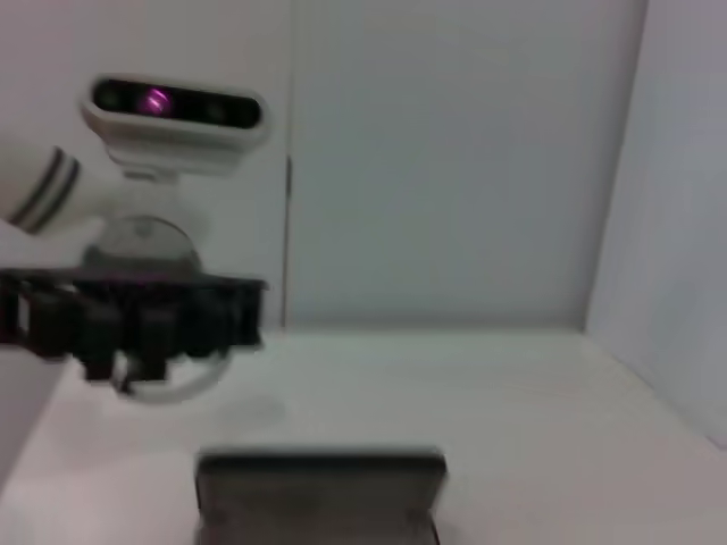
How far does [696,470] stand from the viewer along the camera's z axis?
65.3 centimetres

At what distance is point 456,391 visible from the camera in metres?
0.753

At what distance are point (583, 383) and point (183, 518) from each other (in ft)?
1.542

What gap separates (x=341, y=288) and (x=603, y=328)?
0.339 m

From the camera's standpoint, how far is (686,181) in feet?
2.423

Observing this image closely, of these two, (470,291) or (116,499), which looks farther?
(470,291)

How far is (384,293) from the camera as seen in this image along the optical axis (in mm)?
884

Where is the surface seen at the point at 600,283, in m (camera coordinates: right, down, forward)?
(0.297, 0.012, 0.895)

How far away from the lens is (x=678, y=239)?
0.749 meters

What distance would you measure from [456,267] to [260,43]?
36.0cm

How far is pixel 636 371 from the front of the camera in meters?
0.820

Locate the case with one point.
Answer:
(319,492)

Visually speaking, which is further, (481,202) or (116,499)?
(481,202)

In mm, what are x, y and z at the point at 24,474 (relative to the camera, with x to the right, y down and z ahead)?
(-285, 164, 570)

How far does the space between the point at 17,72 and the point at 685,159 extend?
27.73 inches

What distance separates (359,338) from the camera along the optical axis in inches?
33.84

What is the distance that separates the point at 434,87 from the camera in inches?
31.30
